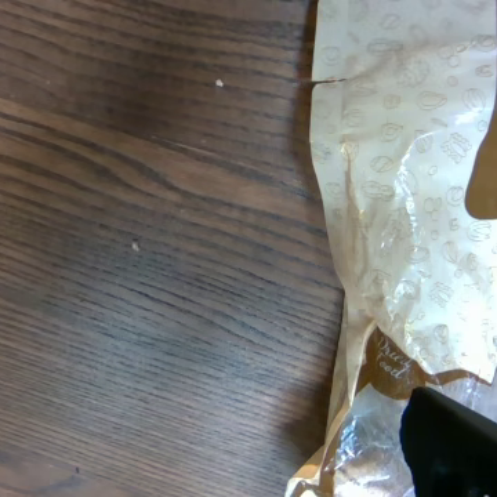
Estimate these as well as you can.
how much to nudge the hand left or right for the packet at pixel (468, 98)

73 mm right.

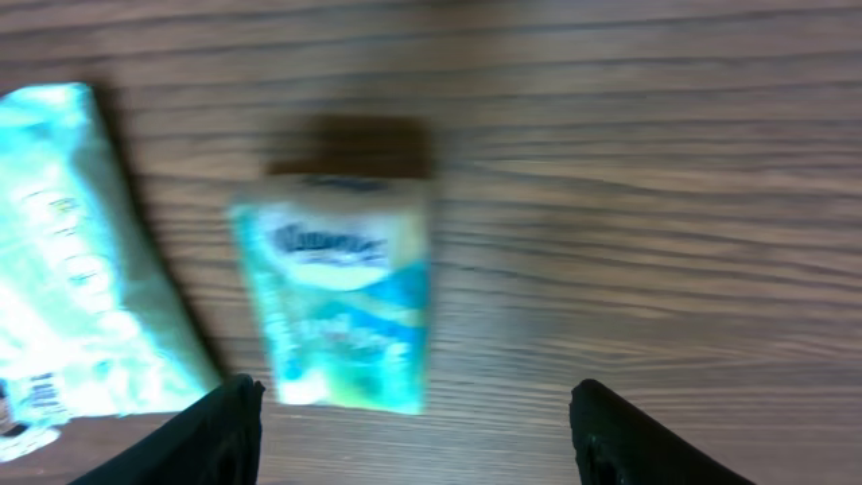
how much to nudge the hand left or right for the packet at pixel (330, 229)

25 mm left.

